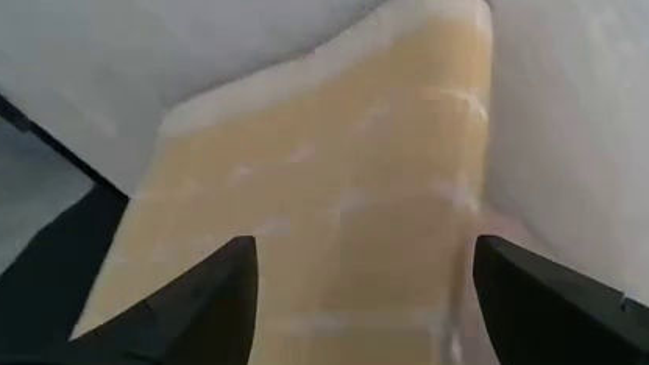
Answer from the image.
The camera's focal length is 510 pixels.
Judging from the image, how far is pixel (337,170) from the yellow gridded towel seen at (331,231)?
Roughly 2.2 centimeters.
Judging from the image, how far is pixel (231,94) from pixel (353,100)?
Roughly 8.1 centimeters.
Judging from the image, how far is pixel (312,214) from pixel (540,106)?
Roughly 10.2 centimeters.
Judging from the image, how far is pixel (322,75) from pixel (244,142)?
Roughly 4.5 centimeters.
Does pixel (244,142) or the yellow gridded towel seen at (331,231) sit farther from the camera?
Pixel (244,142).
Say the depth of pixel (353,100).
Roughly 18.0 centimeters.
